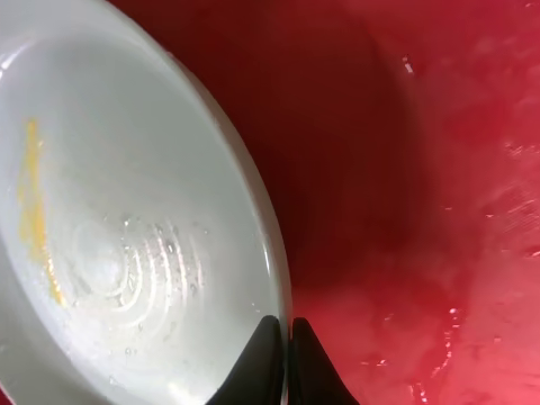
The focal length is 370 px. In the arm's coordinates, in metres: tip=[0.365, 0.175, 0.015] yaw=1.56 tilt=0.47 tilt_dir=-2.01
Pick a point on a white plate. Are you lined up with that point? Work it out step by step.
White plate: pixel (63, 100)
Spot straight below the gripper: (312, 298)
Error right in the image ≈ -0.094 m
Error up in the image ≈ 0.061 m
Image right, in the arm's axes = (cos(yaw), sin(yaw)) = (cos(1.56), sin(1.56)) = (0.011, 1.000)
Image up, in the arm's axes = (-sin(yaw), cos(yaw)) = (-1.000, 0.011)
Move = error right × image right + error up × image up = -0.094 × (0.011, 1.000) + 0.061 × (-1.000, 0.011) = (-0.062, -0.093) m
Goal = tip + move = (0.365, 0.175) + (-0.062, -0.093) = (0.303, 0.082) m
Length of the move = √((-0.062)² + (-0.093)²) = 0.112 m
Lined up (within 0.02 m)? 0.112 ≥ 0.02, so no
